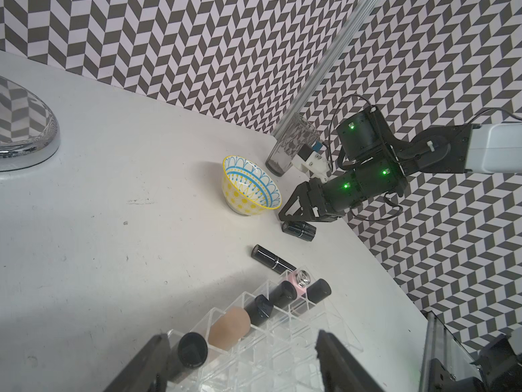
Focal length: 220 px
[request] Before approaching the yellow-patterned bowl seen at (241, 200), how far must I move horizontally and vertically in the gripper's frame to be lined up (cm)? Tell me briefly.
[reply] Move the gripper 1.2 cm right and 6.1 cm down.
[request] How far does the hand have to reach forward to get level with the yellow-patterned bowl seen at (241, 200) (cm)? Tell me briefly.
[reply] That'd be 26.9 cm.
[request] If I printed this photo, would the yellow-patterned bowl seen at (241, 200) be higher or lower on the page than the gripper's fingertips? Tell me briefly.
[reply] The yellow-patterned bowl seen at (241, 200) is higher in the photo.
